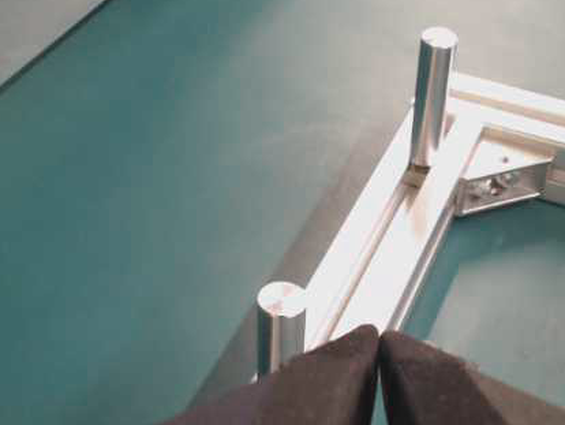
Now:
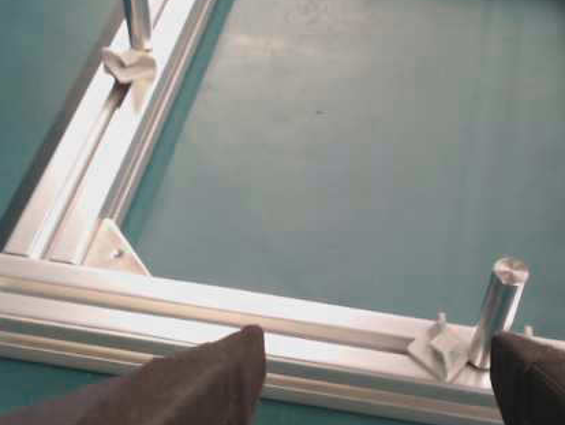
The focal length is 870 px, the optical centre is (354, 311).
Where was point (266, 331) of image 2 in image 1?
out of view
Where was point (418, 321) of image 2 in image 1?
out of view
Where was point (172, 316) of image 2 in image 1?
out of view
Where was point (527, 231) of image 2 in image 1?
out of view
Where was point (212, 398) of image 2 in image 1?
on the gripper
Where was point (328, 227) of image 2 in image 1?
out of view
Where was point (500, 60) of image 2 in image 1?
out of view
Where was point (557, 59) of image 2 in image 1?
out of view
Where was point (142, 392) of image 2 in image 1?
on the gripper
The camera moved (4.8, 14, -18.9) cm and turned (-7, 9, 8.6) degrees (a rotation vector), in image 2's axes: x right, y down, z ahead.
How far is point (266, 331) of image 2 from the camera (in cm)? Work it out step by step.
In image 1: out of view, so can't triangulate
Estimated depth ~ 34.5 cm
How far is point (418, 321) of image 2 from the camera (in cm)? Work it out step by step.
In image 1: out of view, so can't triangulate
Estimated depth ~ 34.7 cm
